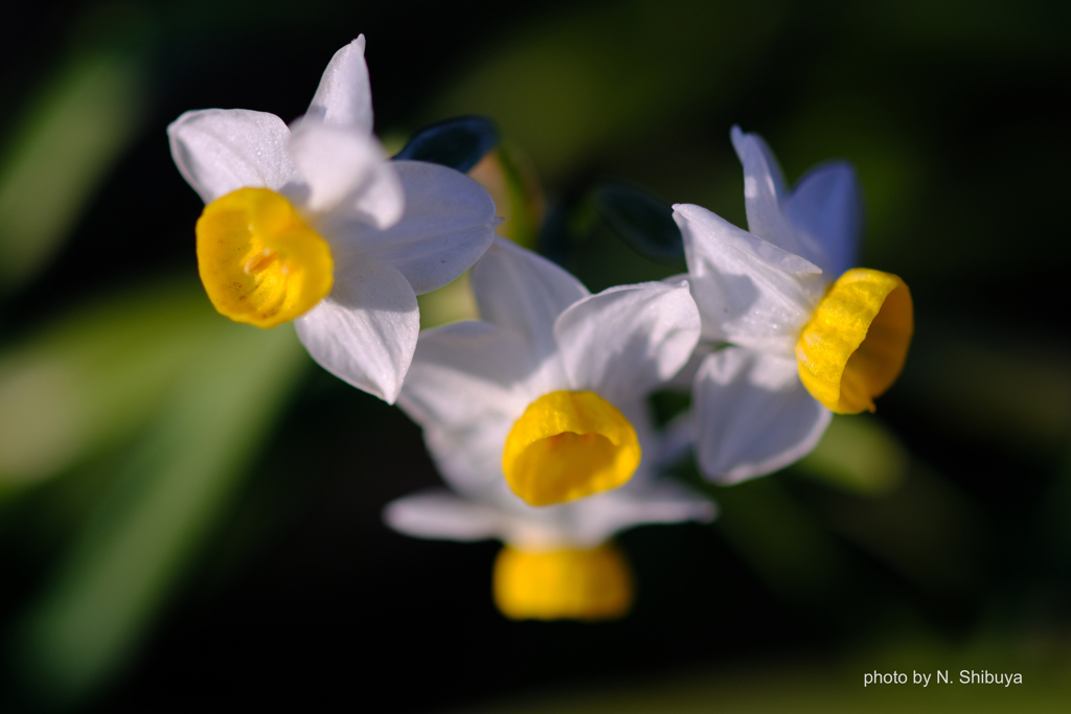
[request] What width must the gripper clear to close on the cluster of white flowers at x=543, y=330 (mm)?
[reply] 50 mm
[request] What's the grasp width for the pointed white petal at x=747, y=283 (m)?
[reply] 0.008 m
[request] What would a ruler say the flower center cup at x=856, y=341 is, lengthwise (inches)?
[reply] 0.4 in
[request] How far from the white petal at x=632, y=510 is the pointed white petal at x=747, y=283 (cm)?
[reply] 3.2 cm
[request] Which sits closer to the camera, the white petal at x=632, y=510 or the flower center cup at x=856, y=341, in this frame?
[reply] the flower center cup
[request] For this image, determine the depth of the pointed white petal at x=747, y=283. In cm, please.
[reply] 7.7 cm
